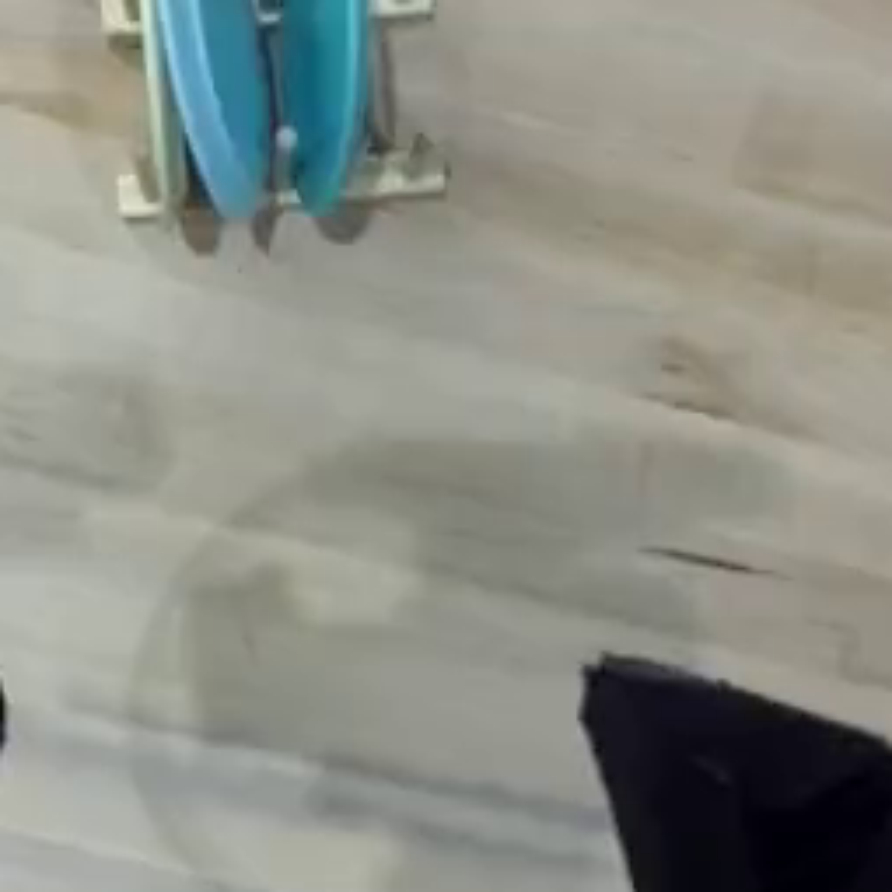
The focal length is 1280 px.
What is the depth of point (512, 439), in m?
0.521
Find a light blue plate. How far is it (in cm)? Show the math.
Pixel: (218, 57)
Opposite edges: (178, 111), (268, 96)
Apparent size = √((268 − 178)² + (111 − 96)²) = 91 px
Real size ≈ 3.0 cm
Depth = focal length × real size / apparent size = 1280 × 3.0 / 91 = 42.2 cm
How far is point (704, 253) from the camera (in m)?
0.517
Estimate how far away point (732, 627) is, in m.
0.531
